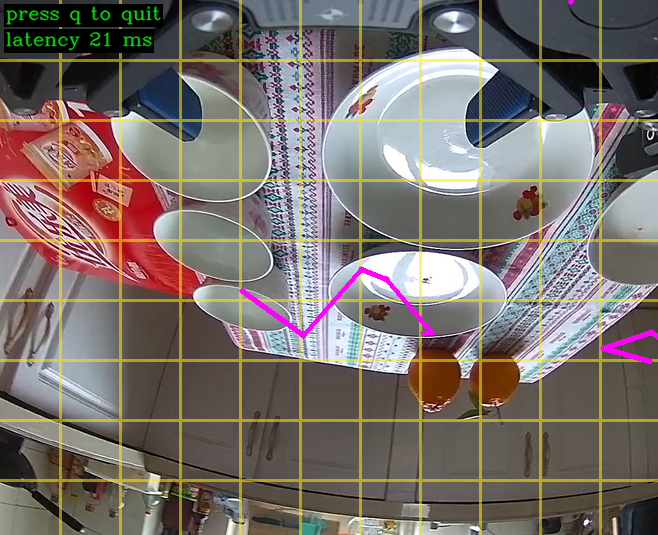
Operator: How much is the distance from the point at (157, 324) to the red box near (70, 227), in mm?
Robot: 801
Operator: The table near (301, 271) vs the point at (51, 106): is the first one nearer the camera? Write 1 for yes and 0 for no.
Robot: 0
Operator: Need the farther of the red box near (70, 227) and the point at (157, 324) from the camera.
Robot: point at (157, 324)
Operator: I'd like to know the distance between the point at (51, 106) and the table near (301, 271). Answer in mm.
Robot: 322
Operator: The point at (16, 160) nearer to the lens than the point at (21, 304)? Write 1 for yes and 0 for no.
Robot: 1
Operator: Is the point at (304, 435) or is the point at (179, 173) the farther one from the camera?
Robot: point at (304, 435)
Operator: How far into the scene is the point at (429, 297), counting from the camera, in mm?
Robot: 459
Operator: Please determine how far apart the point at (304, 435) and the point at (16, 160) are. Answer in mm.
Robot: 1043
